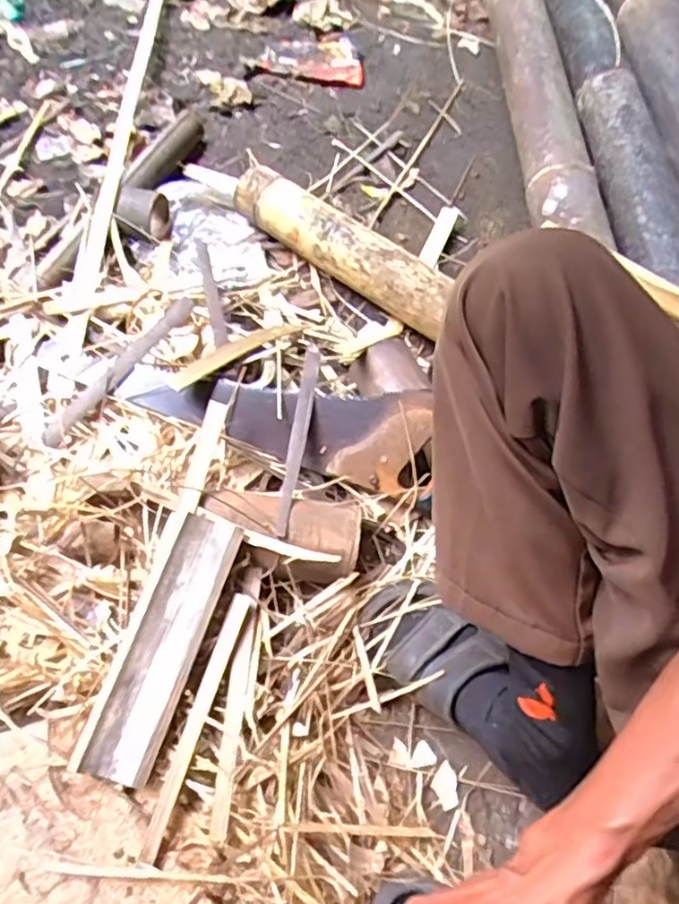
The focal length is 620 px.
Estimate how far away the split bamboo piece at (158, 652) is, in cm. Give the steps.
Edges: (212, 519), (106, 781)
Real size ~ 25.3 cm
Apparent size = sqrt((212 - 106)**2 + (781 - 519)**2) = 283 px
Distance from the camera = focal length * real size / apparent size = 620 * 25.3 / 283 = 55.4 cm
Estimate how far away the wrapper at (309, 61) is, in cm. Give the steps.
Edges: (255, 61), (364, 73)
Real size ~ 19.8 cm
Apparent size = sqrt((364 - 255)**2 + (73 - 61)**2) = 110 px
Distance from the camera = focal length * real size / apparent size = 620 * 19.8 / 110 = 111.6 cm
